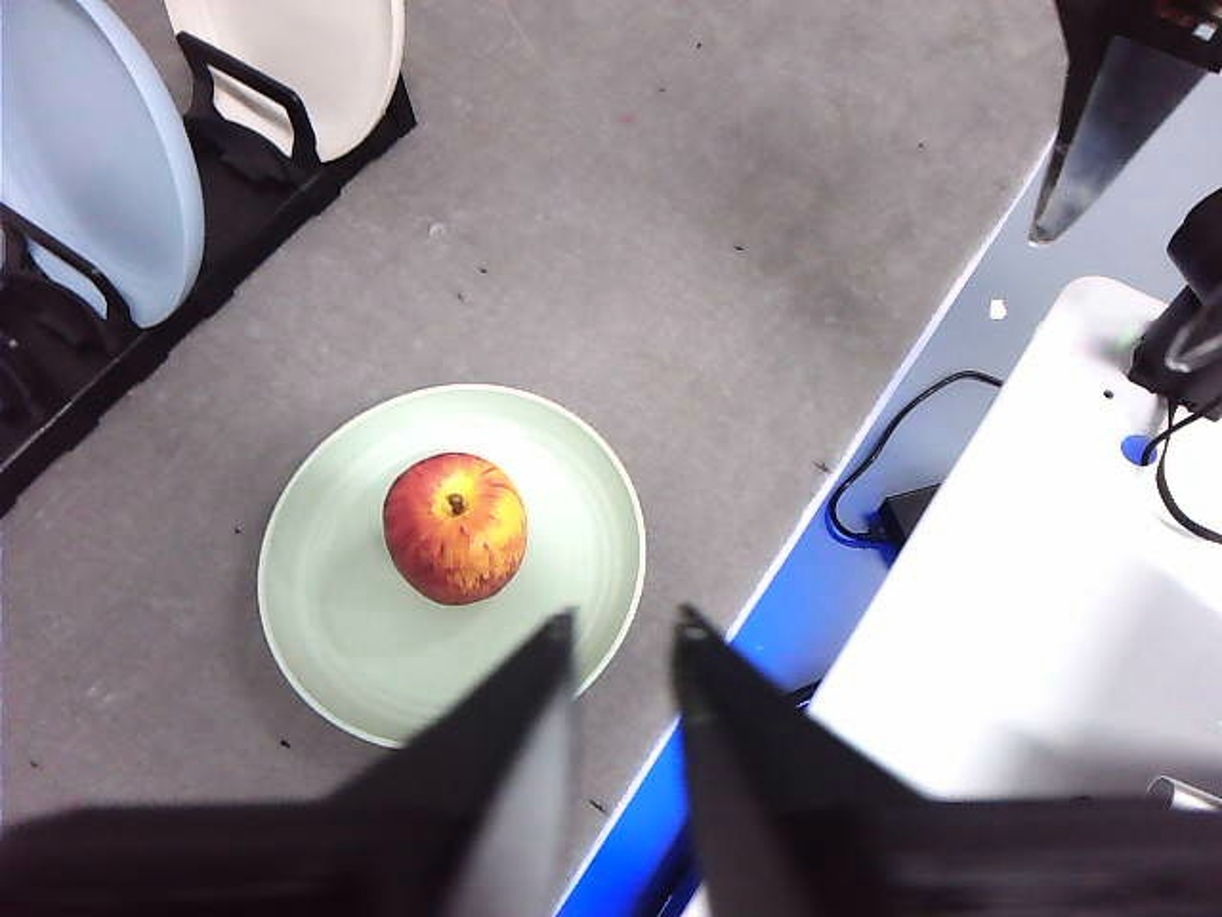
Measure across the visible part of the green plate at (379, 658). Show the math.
Real size ≈ 20.0 cm
Opposite edges: (260, 610), (636, 502)
Size in the image = √((636 − 260)² + (610 − 502)²) = 391 px
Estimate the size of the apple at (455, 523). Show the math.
Real size ≈ 7.4 cm
Opposite edges: (455, 453), (455, 604)
Size in the image = 604 − 453 = 151 px
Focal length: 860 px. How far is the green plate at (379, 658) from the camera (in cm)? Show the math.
Depth = focal length × real size / size in the image = 860 × 20.0 / 391 = 44.0 cm
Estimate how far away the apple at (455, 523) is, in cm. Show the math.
Depth = focal length × real size / size in the image = 860 × 7.4 / 151 = 42.1 cm
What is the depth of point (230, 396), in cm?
52.3
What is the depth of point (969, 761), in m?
0.43
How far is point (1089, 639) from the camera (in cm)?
45.2
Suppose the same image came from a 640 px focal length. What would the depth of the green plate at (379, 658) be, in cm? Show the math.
Depth = focal length × real size / size in the image = 640 × 20.0 / 391 = 32.7 cm
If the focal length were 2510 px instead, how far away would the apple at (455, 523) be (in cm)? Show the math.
Depth = focal length × real size / size in the image = 2510 × 7.4 / 151 = 123.0 cm
